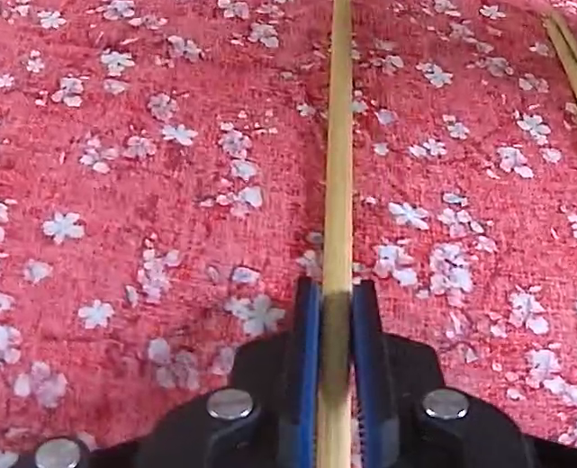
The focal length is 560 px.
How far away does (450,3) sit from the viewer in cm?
20.7

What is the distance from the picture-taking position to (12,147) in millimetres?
151

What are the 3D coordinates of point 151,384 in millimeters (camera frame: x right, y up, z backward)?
(-31, -35, -120)

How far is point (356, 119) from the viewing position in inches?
6.61

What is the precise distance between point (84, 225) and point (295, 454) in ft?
0.298

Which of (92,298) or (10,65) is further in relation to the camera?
(10,65)

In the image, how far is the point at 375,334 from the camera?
10.1 cm

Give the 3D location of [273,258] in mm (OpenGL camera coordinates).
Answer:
(-4, -6, -140)

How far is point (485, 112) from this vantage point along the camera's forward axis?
0.570 feet

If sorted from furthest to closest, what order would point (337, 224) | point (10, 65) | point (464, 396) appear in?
point (10, 65), point (337, 224), point (464, 396)

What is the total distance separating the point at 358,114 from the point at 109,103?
0.079 metres

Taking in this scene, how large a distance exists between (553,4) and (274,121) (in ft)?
0.502

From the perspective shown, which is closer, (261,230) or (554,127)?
(261,230)

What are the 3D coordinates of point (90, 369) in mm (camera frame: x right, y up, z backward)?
(-46, -32, -120)

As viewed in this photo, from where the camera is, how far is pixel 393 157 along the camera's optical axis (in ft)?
0.526

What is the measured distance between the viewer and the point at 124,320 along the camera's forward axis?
0.418ft

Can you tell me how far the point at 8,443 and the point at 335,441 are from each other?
0.241 feet

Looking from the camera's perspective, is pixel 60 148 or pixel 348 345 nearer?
pixel 348 345

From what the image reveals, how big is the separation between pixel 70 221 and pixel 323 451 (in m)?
0.086

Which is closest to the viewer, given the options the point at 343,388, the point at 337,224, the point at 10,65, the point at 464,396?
the point at 464,396

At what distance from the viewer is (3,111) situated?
158mm

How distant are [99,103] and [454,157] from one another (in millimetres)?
111

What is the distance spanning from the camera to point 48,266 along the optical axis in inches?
5.21
